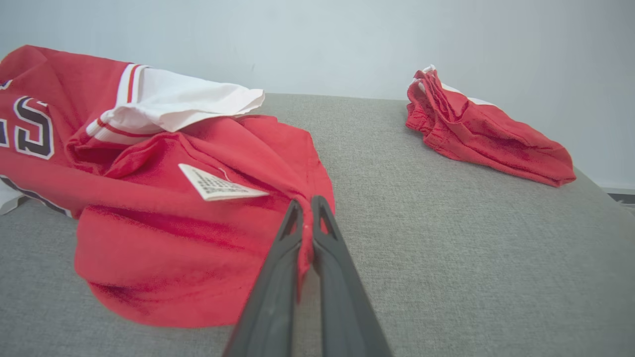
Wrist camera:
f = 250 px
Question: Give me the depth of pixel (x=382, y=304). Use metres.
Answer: The depth is 0.149 m.

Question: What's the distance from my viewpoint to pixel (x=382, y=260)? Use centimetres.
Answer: Roughly 16.9 cm.

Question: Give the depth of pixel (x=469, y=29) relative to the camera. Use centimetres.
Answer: Close to 47.2 cm.

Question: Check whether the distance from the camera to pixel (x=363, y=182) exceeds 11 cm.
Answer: yep

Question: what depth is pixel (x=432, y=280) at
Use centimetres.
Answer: 16.1 cm, roughly.

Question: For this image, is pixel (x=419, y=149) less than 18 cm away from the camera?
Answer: nope

